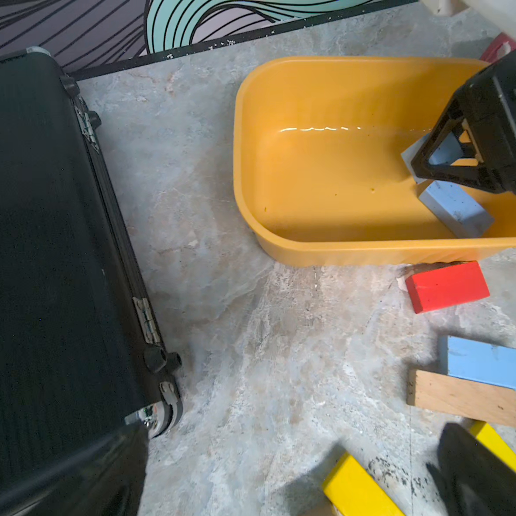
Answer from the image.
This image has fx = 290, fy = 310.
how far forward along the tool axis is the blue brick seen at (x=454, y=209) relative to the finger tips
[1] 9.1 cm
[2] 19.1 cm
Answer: 2
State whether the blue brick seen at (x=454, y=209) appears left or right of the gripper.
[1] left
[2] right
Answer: 2
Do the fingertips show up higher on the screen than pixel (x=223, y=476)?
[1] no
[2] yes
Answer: 2
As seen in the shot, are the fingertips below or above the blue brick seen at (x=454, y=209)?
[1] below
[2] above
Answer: 1
